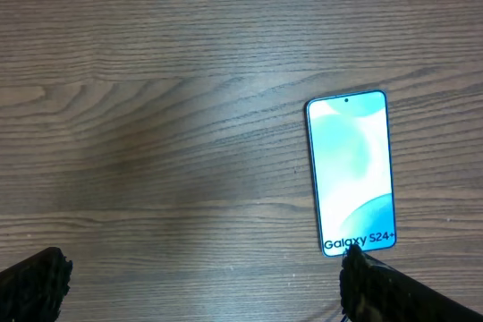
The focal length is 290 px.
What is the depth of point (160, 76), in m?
0.27
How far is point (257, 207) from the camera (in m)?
0.29
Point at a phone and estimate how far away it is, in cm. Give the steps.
Location: (347, 117)
Opposite edges: (312, 177), (389, 169)
Size in the image = sqrt((389 - 312)^2 + (177 - 169)^2) = 77 px
Real size: about 7.6 cm
Depth = focal length * real size / size in the image = 290 * 7.6 / 77 = 28.6 cm
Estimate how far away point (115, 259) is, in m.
0.30
